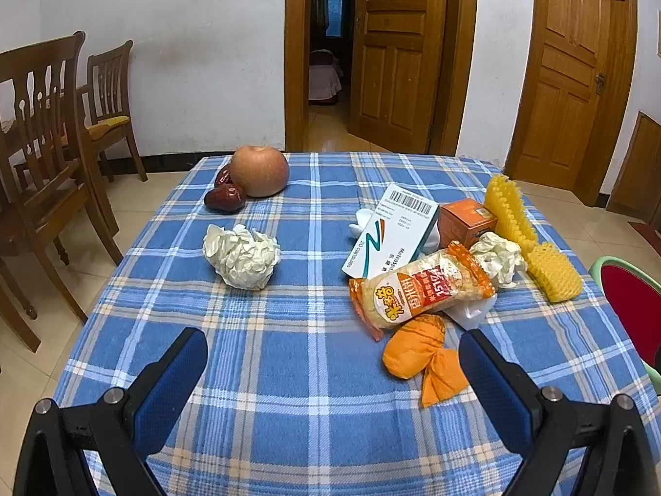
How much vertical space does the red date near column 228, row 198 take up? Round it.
Approx. 3 cm
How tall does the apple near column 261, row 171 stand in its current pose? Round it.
Approx. 6 cm
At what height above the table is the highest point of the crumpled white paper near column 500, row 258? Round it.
Approx. 6 cm
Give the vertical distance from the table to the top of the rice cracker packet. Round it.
Approx. 5 cm
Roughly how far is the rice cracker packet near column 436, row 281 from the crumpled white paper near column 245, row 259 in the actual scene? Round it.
Approx. 14 cm
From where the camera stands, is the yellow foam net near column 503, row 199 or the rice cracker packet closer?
The rice cracker packet
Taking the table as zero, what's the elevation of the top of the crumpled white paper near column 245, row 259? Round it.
Approx. 5 cm
